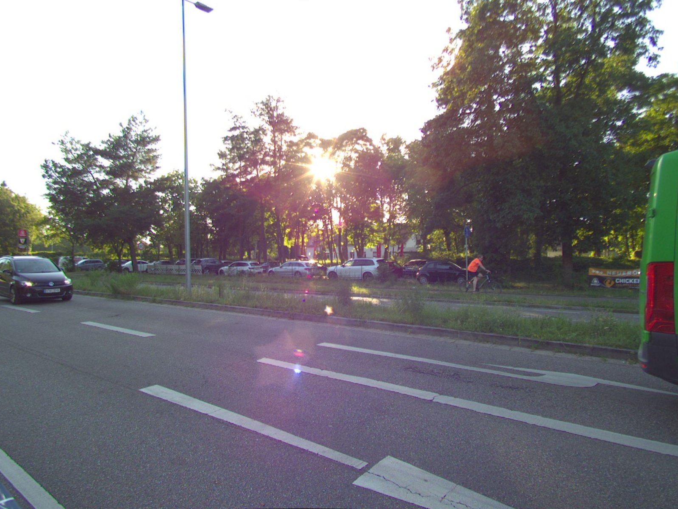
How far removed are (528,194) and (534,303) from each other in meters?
7.11

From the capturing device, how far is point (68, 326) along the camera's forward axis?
29.2 ft

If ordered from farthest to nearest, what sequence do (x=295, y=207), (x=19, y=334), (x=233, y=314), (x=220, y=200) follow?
(x=220, y=200), (x=295, y=207), (x=233, y=314), (x=19, y=334)

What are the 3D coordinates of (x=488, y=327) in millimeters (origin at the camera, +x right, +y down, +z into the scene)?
(2601, 1248, 7656)

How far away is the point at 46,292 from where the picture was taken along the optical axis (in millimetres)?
13674

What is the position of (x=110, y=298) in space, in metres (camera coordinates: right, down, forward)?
(-8.45, 1.60, 15.05)

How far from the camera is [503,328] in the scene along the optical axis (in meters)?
7.54

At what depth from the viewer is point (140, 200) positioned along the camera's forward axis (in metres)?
38.3

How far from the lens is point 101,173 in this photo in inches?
1508

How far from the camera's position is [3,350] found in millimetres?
6605

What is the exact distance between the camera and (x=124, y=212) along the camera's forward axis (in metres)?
34.5

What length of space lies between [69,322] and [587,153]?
21199 millimetres

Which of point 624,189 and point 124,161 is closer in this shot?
point 624,189

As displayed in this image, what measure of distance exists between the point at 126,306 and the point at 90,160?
2979 centimetres

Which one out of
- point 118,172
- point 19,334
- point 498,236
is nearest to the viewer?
point 19,334

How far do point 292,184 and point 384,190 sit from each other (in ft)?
39.7

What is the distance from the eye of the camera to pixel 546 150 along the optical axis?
19.3 m

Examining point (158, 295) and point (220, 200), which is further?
point (220, 200)

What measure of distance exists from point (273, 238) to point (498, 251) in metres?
39.2

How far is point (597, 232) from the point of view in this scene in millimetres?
21638

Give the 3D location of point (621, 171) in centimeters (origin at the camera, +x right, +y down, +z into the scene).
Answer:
(1324, -378, 2107)

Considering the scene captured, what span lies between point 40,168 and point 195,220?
23.3m

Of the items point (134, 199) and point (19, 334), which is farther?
point (134, 199)
